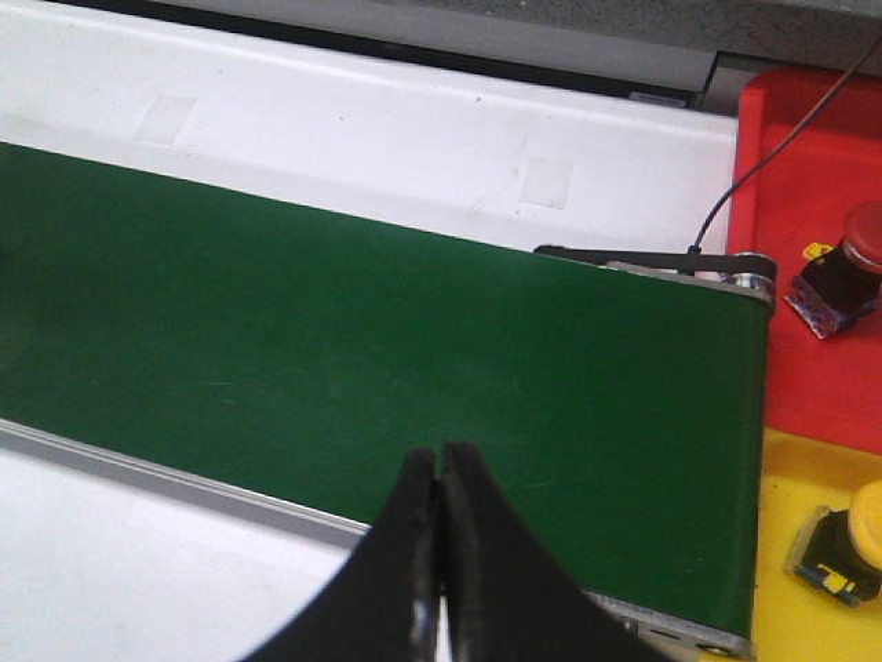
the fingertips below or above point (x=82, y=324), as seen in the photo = Below.
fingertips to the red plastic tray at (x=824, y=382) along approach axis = 23.7 cm.
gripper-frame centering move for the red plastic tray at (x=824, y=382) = Right by 20.5 cm, then down by 9.3 cm.
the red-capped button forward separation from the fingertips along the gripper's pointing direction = 23.1 cm.
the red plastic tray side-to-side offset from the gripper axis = Right by 20.5 cm.
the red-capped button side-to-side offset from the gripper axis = Right by 20.3 cm.
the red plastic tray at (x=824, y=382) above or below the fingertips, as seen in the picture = Above.
